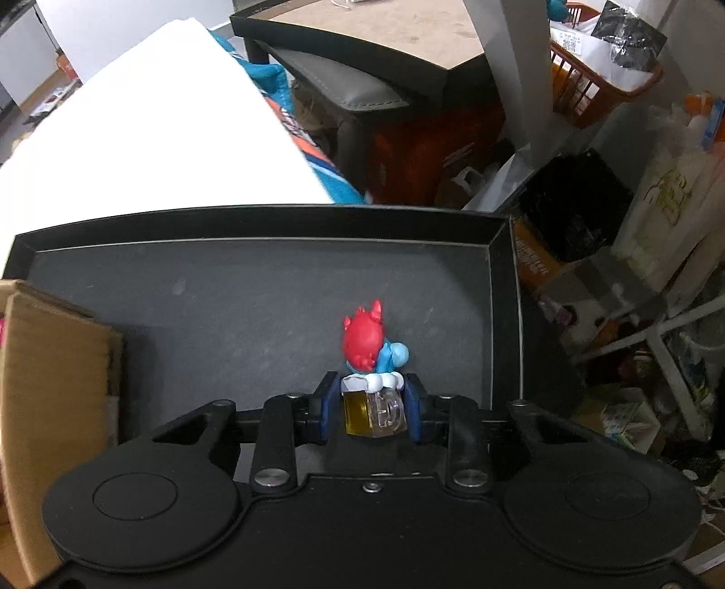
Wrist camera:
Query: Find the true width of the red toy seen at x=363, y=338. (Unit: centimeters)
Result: 1.6
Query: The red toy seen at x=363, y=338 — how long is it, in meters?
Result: 0.025
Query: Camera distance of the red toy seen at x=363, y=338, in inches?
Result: 5.0
